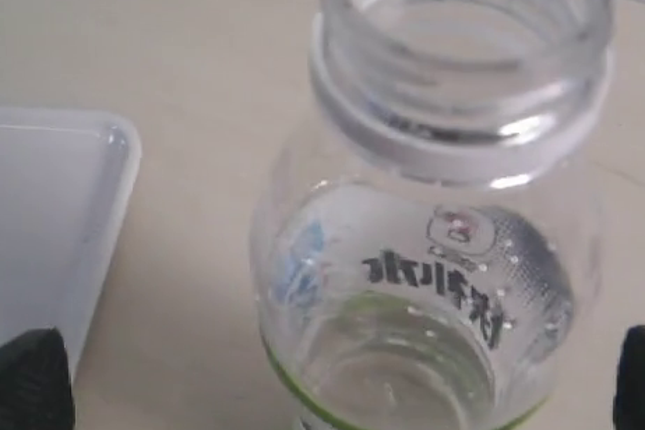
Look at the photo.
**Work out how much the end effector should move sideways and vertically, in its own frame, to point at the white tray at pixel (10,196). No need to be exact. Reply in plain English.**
The alignment correction needed for the white tray at pixel (10,196) in gripper coordinates is 17 cm to the left and 5 cm down.

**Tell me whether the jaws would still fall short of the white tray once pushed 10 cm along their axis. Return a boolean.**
true

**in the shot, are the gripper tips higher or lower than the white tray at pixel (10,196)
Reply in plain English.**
In the shot, the gripper tips appear lower than the white tray at pixel (10,196).

